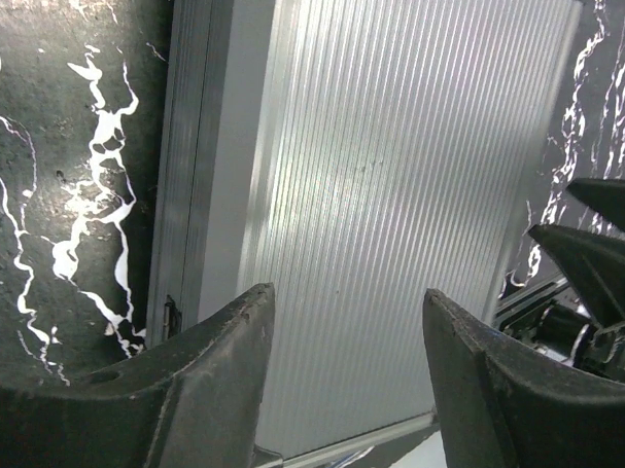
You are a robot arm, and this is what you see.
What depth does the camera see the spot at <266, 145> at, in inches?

6.8 in

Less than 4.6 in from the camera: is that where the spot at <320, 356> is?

no

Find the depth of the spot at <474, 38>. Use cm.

21.4 cm

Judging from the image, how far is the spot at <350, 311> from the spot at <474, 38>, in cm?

15.0 cm

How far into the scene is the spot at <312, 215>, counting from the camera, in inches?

7.7 in

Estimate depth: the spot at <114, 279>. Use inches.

10.2 in

